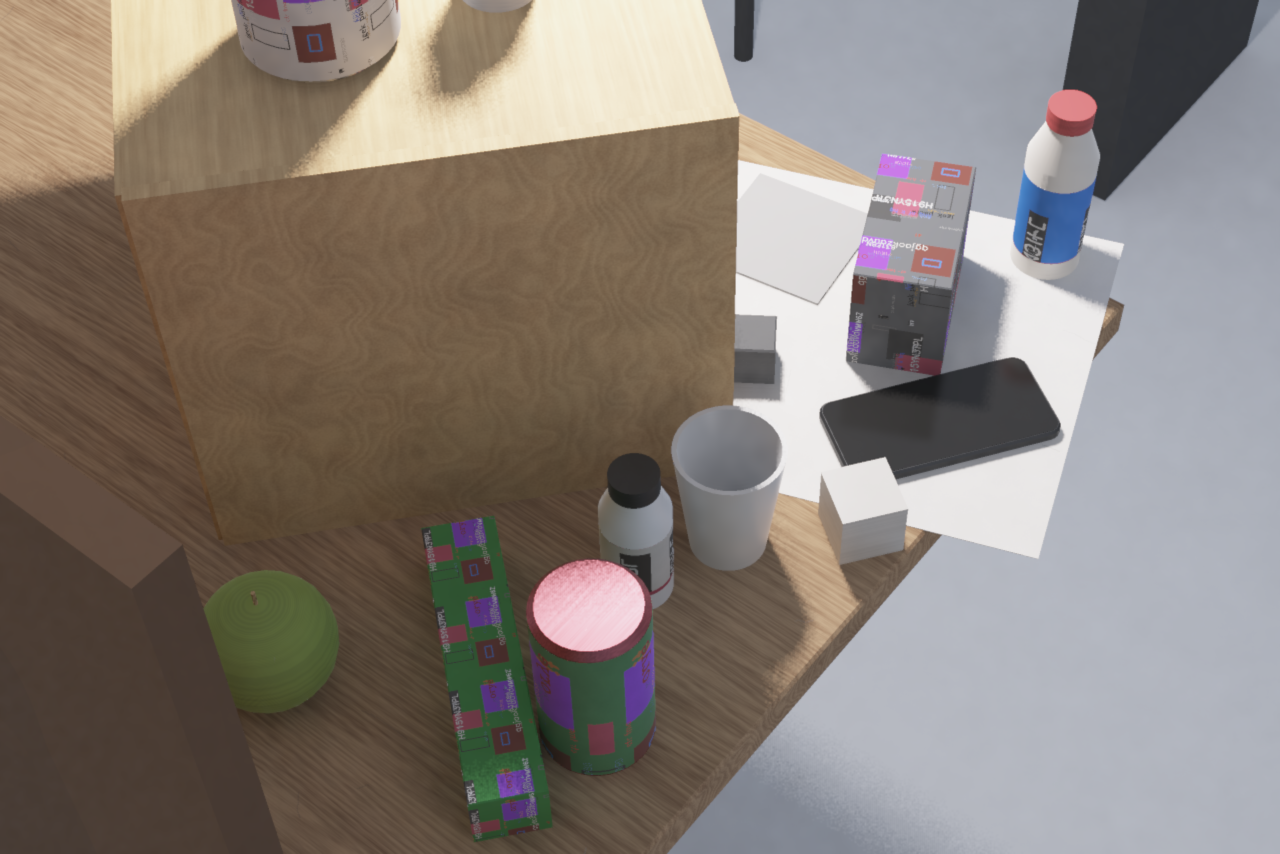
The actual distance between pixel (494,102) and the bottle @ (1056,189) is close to 423 millimeters.
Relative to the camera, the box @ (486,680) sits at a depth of 1115 millimeters.
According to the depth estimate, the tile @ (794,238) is 1388 millimeters from the camera.
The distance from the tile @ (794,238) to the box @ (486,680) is 429 millimeters.
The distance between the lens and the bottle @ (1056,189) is 1297 millimeters.
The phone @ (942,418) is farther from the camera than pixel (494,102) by 220 millimeters.
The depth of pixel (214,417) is 1142 millimeters.
